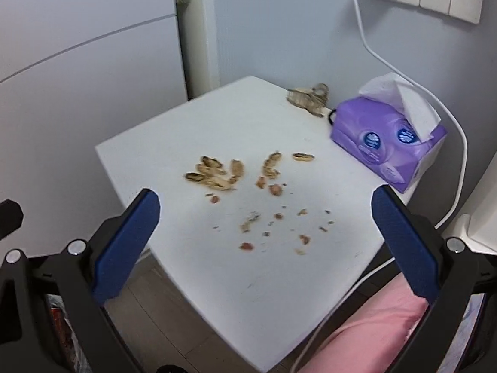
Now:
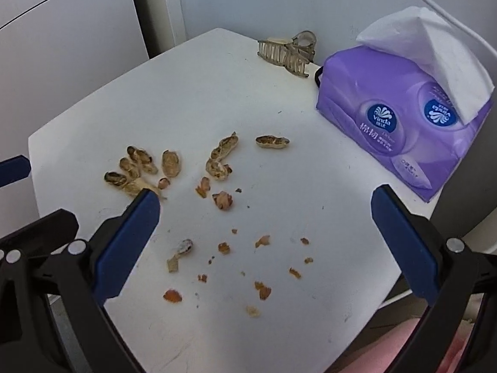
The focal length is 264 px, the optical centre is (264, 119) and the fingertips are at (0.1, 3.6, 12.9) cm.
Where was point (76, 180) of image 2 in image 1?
[158, 179]
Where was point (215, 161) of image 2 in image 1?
[267, 167]
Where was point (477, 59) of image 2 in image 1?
[429, 104]
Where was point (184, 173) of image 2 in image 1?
[246, 174]
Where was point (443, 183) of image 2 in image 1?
[411, 178]
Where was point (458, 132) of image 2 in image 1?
[418, 146]
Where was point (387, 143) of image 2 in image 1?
[376, 156]
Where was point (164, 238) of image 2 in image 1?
[237, 212]
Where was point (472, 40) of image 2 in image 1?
[425, 94]
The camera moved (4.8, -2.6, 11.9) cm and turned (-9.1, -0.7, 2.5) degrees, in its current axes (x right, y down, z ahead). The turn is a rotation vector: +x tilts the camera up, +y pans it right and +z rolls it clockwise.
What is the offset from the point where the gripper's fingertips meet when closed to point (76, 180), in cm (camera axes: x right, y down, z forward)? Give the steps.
In image 1: (158, 179)
Lens distortion: too large to triangulate
Depth ≈ 19.6 cm
Right of the camera ≈ -17.6 cm
Down from the camera ≈ 5.7 cm
Offset = (right, down, depth) − fingertips = (-17.6, 5.7, 19.6) − (0.1, 3.6, 12.9) = (-17.7, 2.1, 6.7) cm
Is that point where the fingertips would close? no
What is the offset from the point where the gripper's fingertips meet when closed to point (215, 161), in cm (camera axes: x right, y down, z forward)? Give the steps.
In image 1: (267, 167)
Lens distortion: small
With the camera's turn undone = (267, 167) rotated by (9.1, 0.7, -2.5) degrees = (271, 124)
Parallax in x = 271 − 215 = 56 px
Pixels from centre = 271 − 264 = 7 px
Depth = (focal length × move right − pixels from centre × move ahead) / parallax = (264 × 4.8 − 7 × 11.9) / 56 = (1267.2 − 83.3) / 56 = 1183.9 / 56 = 21.1 cm
Right of the camera = (x − centre x) × depth / focal length = (215 − 264) × 21.1 / 264 = -3.9 cm
Down from the camera = (y − centre y) × depth / focal length = (161 − 119) × 21.1 / 264 = 3.4 cm
Offset = (right, down, depth) − fingertips = (-3.9, 3.4, 21.1) − (0.1, 3.6, 12.9) = (-4.0, -0.2, 8.2) cm
Is that point where the fingertips would close? no
